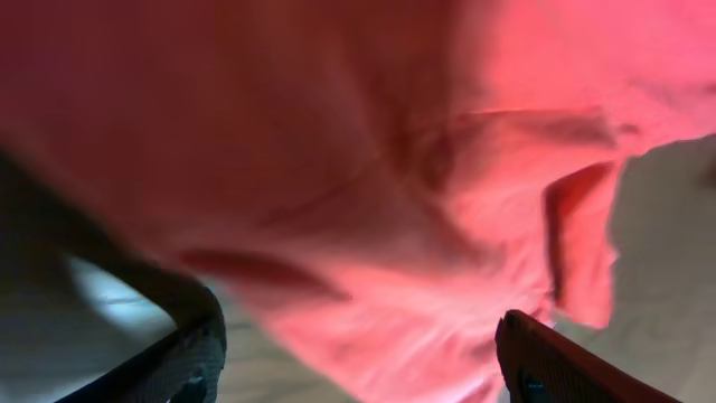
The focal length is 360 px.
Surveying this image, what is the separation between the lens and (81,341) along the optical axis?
0.260 ft

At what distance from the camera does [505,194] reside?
0.150m

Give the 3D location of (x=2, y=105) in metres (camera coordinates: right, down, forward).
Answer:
(-0.060, -0.016, 0.060)

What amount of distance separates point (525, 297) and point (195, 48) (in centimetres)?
18.7

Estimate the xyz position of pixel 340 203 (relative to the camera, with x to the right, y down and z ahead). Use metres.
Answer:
(-0.006, 0.000, 0.107)

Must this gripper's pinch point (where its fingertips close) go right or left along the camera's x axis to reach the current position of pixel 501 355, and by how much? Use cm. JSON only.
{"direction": "right", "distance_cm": 3.8}

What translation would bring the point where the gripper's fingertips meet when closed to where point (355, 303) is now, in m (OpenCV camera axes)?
(-0.001, 0.001, 0.029)

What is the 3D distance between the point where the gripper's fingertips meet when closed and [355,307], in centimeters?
3.0

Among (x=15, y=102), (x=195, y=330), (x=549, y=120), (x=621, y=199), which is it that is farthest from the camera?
(x=621, y=199)

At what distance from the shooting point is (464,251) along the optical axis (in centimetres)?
14.7

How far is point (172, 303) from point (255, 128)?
47 millimetres

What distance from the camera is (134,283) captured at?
8.1 cm

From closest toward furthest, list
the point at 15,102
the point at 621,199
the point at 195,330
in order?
the point at 15,102, the point at 195,330, the point at 621,199

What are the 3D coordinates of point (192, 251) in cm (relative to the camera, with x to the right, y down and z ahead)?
(-4.0, 1.2, 8.6)

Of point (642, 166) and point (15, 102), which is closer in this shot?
point (15, 102)

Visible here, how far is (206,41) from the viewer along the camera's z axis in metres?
0.072

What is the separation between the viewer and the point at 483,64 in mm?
119

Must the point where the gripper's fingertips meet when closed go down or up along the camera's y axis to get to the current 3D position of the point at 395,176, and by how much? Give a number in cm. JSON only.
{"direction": "up", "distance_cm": 4.2}

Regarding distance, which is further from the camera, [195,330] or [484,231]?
[484,231]

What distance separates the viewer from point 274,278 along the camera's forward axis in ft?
0.335

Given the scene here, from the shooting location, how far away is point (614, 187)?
204mm

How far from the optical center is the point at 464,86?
4.67 inches

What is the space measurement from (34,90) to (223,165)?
0.034m

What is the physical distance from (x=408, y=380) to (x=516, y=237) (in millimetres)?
80

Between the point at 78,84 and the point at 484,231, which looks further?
the point at 484,231

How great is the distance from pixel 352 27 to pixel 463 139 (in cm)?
5.7

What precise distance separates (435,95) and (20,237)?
106 millimetres
